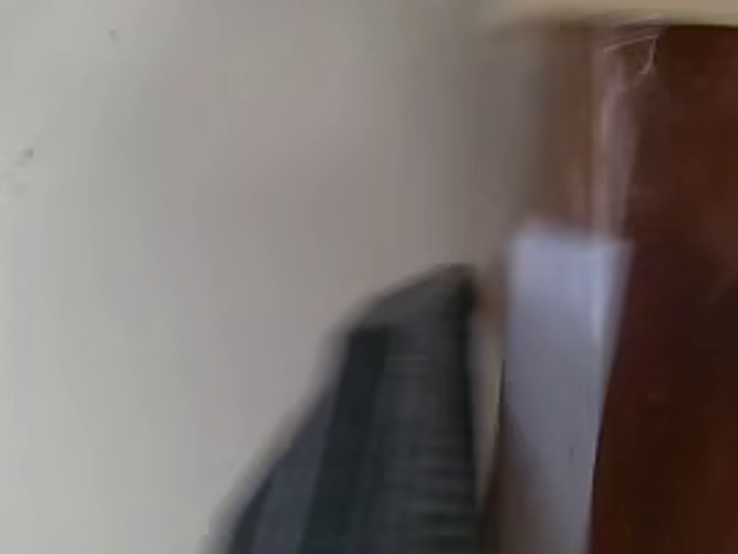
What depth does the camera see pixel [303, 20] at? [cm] 11.1cm.
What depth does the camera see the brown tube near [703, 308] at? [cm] 8.0cm.
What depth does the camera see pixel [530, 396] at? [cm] 8.8cm.
